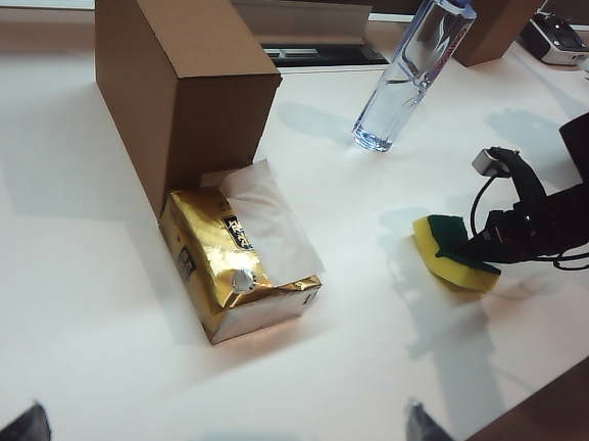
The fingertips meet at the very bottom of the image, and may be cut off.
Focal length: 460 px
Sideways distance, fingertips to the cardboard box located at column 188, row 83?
About 5.6 centimetres to the left, I think.
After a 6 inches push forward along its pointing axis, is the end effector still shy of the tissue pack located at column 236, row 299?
yes
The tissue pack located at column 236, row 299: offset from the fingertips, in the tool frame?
Shift 2.1 centimetres to the left, 14.7 centimetres down and 23.9 centimetres forward.
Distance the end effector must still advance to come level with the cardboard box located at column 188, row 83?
29.5 centimetres forward.
